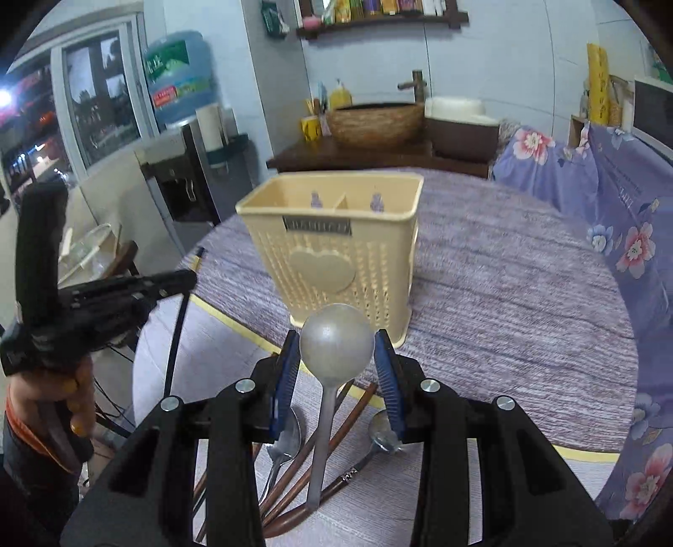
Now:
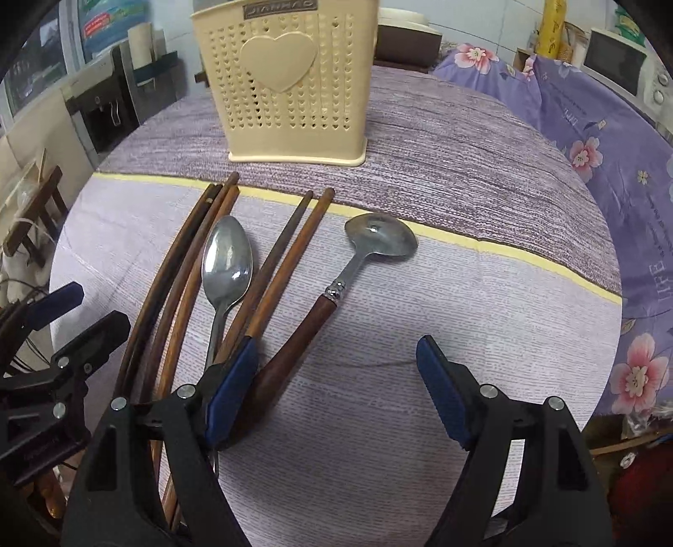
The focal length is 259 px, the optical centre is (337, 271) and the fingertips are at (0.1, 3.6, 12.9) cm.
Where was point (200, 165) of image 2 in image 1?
[266, 319]
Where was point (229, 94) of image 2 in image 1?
[284, 281]
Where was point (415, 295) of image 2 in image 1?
[406, 477]
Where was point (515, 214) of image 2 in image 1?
[528, 395]
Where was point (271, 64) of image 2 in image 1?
[316, 273]
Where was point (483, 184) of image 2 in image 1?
[508, 361]
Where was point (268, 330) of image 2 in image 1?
[303, 490]
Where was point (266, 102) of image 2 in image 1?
[317, 295]
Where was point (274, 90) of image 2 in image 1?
[322, 289]
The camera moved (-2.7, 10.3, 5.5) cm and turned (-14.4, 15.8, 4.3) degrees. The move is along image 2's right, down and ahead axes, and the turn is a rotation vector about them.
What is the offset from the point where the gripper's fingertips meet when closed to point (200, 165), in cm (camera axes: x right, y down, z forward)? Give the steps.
Match in image 1: (266, 319)
Lens distortion: too large to triangulate
Depth by eye: about 22.1 cm
Right of the camera: about -14.0 cm
Down from the camera: about -10.8 cm
Offset = (right, down, depth) - fingertips = (-14.0, -10.8, 22.1) - (0.1, 3.6, 12.9) = (-14.1, -14.4, 9.2) cm
Between the fingers? no
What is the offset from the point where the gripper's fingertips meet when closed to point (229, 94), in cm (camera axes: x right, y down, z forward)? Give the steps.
Match in image 1: (284, 281)
Lens distortion: too large to triangulate
Depth by eye: about 16.1 cm
Right of the camera: about -8.8 cm
Down from the camera: about -14.5 cm
Offset = (right, down, depth) - fingertips = (-8.8, -14.5, 16.1) - (0.1, 3.6, 12.9) = (-8.9, -18.1, 3.2) cm
Between the fingers? no
